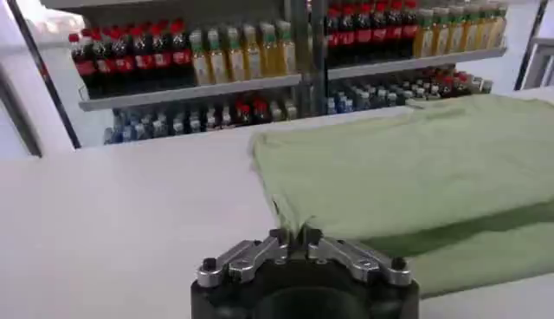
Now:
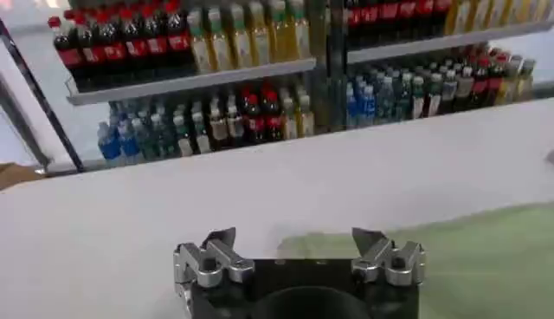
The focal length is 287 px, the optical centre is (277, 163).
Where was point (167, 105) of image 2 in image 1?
[167, 113]
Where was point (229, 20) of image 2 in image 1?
[226, 40]
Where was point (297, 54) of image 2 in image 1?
[285, 70]
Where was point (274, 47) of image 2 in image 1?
[265, 64]
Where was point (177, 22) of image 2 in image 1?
[180, 40]
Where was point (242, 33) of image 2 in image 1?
[237, 51]
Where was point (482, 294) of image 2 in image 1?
[385, 198]
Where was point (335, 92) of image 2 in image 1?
[318, 105]
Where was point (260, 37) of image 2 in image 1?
[253, 55]
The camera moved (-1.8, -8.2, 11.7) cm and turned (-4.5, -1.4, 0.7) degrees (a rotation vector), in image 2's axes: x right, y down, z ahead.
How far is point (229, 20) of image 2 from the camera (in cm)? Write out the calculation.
In image 1: (226, 40)
Lens distortion: small
Without the rotation = (226, 40) rotated by (4.5, 1.4, -0.7) degrees = (230, 14)
Shift in y = 14 - 20 = -6 px, too small to triangulate
Estimated depth: about 98.4 cm
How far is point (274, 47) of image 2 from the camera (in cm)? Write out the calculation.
In image 1: (265, 64)
Lens distortion: small
Without the rotation = (265, 64) rotated by (4.5, 1.4, -0.7) degrees = (270, 38)
Shift in y = 38 - 47 = -9 px, too small to triangulate
Estimated depth: about 103.1 cm
